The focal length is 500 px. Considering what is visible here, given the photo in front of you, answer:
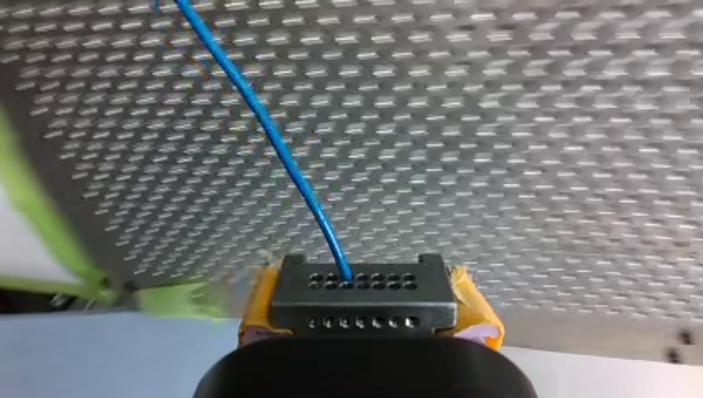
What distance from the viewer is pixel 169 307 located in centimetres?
49.7

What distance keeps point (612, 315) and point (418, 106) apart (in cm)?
24.1

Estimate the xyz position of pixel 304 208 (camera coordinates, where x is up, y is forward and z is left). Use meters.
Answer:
(0.004, 0.375, 0.037)

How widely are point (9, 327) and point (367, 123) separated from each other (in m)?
0.49

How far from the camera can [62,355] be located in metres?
0.58

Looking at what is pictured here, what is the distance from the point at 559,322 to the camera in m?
0.41

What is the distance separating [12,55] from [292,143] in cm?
19.2

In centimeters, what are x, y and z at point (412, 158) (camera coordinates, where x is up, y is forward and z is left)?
(3.5, 32.2, -3.8)

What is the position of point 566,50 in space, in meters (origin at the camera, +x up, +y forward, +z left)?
(0.083, 0.255, -0.108)

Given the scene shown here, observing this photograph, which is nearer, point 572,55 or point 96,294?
point 572,55

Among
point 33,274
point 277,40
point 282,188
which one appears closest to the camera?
point 277,40

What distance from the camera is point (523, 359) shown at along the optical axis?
0.46m

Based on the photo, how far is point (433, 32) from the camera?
262mm

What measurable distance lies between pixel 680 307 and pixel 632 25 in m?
0.23

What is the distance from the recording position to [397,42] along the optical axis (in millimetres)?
269

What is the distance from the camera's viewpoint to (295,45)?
283 millimetres

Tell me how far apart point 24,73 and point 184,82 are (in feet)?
0.39

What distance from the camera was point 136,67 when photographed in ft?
1.03

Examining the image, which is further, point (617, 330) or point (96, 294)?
point (96, 294)

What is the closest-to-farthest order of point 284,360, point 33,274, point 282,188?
point 284,360
point 282,188
point 33,274

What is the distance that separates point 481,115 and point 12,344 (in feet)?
1.89

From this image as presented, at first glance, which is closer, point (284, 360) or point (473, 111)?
point (284, 360)

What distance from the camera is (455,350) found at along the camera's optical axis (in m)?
0.08
